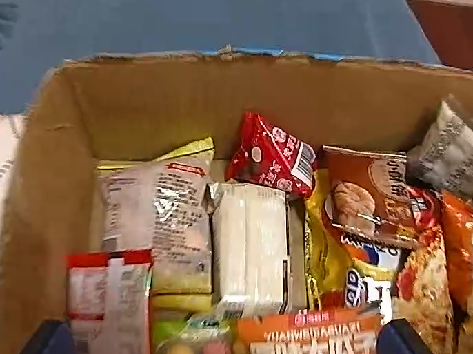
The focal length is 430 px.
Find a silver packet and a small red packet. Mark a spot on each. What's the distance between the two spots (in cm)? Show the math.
Silver packet: pixel (460, 149), depth ≈ 26.7 cm
Small red packet: pixel (272, 153), depth ≈ 27.7 cm
Difference in the image plane ≈ 13.7 cm
Depth difference = 27.7 − 26.7 = 1.0 cm
Distance = √(difference in the image plane² + depth difference²) = √(13.7² + 1.0²) = 13.7 cm
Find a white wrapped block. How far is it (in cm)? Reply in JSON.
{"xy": [252, 246], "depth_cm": 26.4}
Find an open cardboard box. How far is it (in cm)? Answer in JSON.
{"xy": [55, 149], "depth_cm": 23.8}
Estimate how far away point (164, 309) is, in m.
0.239
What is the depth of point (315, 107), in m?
0.271
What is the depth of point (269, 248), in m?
0.265
